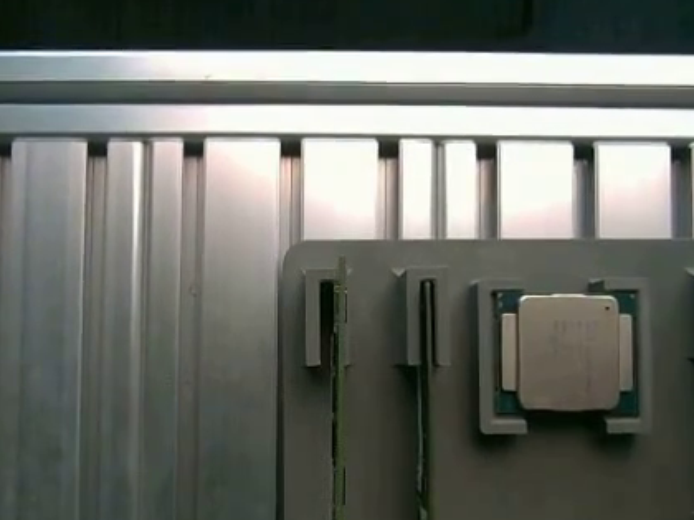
Can you tell whether the square silver processor chip @ <565, 332> is broader than 2.6 cm?
Answer:
yes
